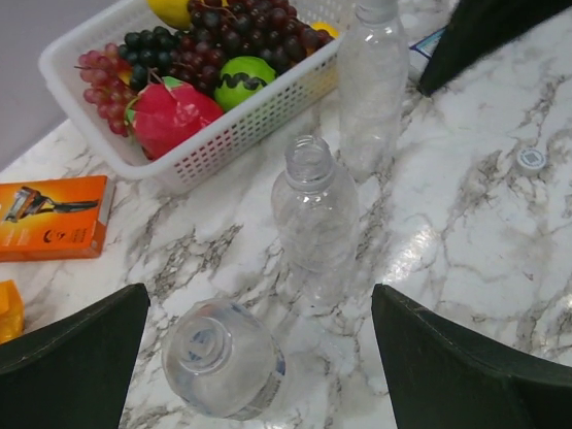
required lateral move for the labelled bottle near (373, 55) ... right
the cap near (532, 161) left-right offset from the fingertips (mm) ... 286 right
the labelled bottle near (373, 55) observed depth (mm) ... 327
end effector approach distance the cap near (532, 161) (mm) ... 265
